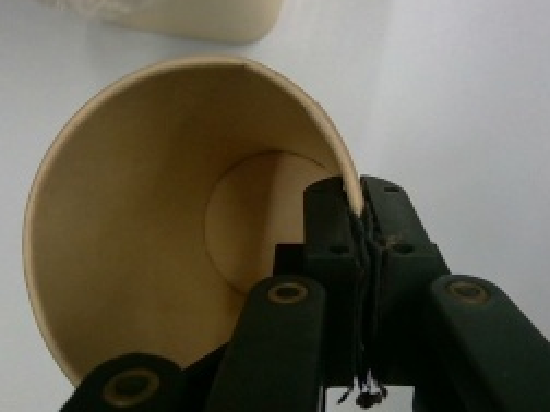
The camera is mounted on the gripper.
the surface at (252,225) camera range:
17.8cm
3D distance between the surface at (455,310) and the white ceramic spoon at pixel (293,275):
no white ceramic spoon in this image
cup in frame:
yes
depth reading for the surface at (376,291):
7.9cm
